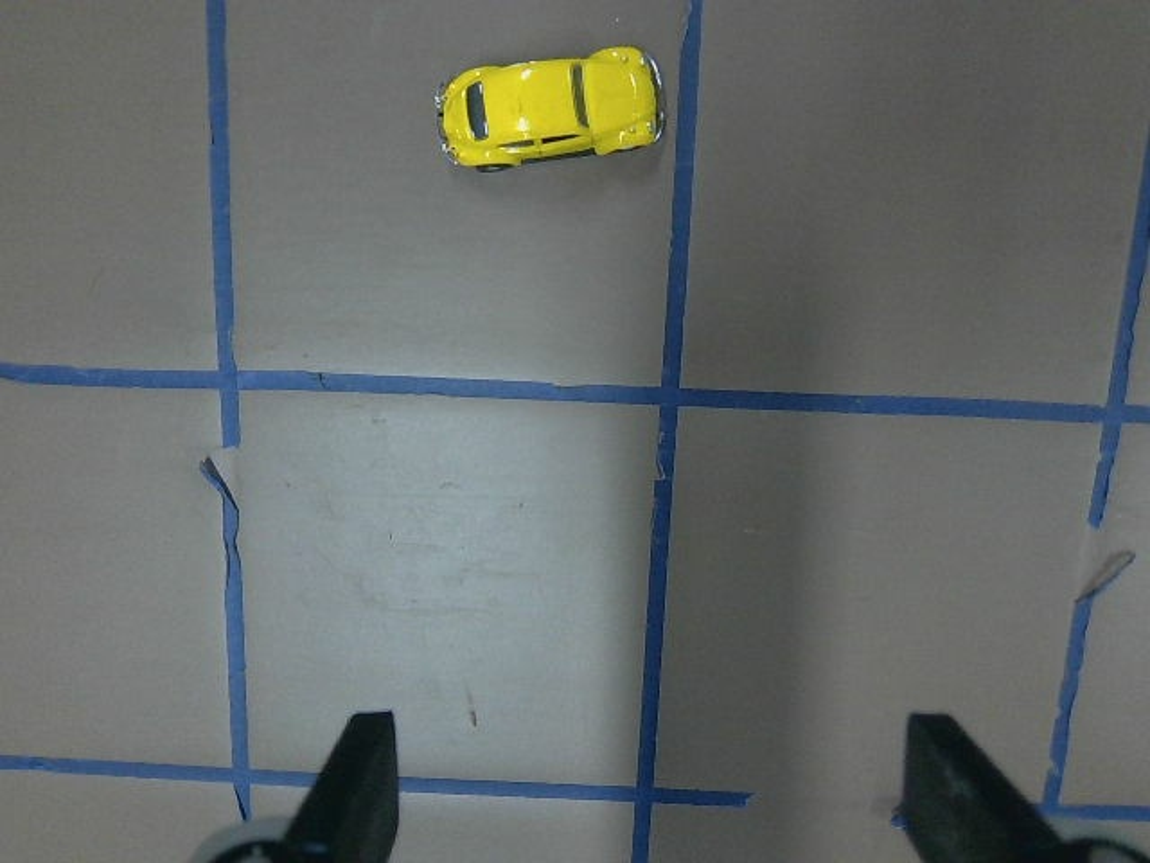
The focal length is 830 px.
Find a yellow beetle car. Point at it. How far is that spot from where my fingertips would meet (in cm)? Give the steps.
Where the fingertips would meet: at (644, 733), depth ≈ 16.0 cm
Yellow beetle car: at (541, 108), depth ≈ 40.1 cm
Ahead = object depth - fingertip depth = 40.1 - 16.0 = 24.1 cm
Right of the fingertips ≈ -3.2 cm
Down from the fingertips ≈ -21.4 cm
Total distance = √(ahead² + right² + down²) = √(24.1² + (-3.2)² + (-21.4)²) = 32.4 cm
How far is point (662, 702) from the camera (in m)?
0.483
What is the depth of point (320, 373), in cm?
45.0
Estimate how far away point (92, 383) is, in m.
0.452
